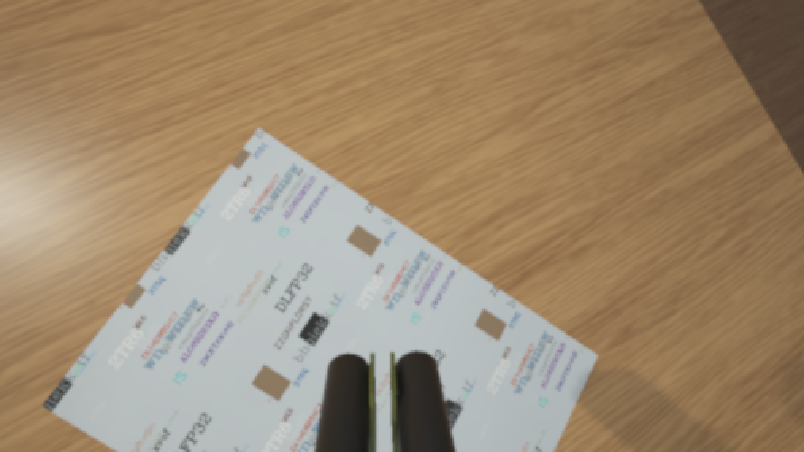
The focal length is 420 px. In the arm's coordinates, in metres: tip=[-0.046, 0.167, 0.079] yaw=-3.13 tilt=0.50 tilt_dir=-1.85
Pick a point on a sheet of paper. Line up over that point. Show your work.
Sheet of paper: at (268, 337)
Going straight down, the gripper lands at: (342, 322)
Offset right in the image: about -0.048 m
Offset up in the image: about -0.006 m
Image right, in the arm's axes = (cos(yaw), sin(yaw)) = (cos(-3.13), sin(-3.13)) = (-1.000, -0.012)
Image up, in the arm's axes = (-sin(yaw), cos(yaw)) = (0.012, -1.000)
Move = offset right * image right + offset up * image up = -0.048 * (-1.000, -0.012) + (-0.006) * (0.012, -1.000) = (0.048, 0.007) m
New position = tip + move = (-0.046, 0.167) + (0.048, 0.007) = (0.002, 0.174) m
Length of the move = sqrt(0.048^2 + 0.007^2) = 0.049 m
Lined up before the move (within 0.02 m)? 0.049 >= 0.02, so no
